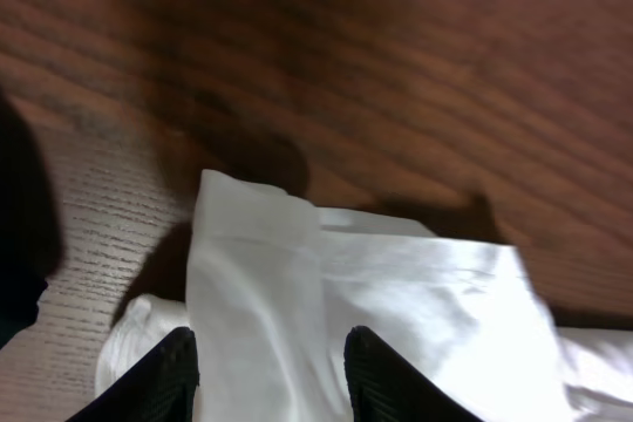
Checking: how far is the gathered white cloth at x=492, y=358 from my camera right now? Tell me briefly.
Around 17.0 centimeters.
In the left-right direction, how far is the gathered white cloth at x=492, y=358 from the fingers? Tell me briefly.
Maybe 10.0 centimeters to the right.
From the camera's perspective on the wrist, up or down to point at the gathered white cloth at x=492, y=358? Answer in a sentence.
Shift down, then it points at the gathered white cloth at x=492, y=358.
